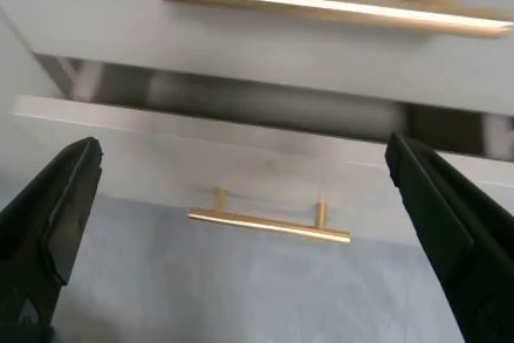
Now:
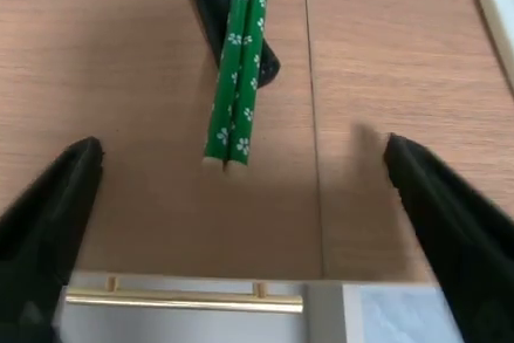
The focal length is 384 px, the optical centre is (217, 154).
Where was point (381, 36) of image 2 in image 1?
out of view
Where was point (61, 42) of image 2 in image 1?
out of view
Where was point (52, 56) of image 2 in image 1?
out of view
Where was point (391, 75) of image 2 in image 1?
out of view
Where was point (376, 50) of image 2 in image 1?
out of view
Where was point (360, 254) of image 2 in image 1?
out of view
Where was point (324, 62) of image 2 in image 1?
out of view
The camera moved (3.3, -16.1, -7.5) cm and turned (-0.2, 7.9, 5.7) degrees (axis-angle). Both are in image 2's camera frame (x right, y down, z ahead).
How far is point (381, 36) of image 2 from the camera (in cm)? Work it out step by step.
Same point in image 1: out of view, so can't triangulate
Depth ~ 17.8 cm
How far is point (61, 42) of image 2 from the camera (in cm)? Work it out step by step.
Same point in image 1: out of view, so can't triangulate
Depth ~ 16.4 cm
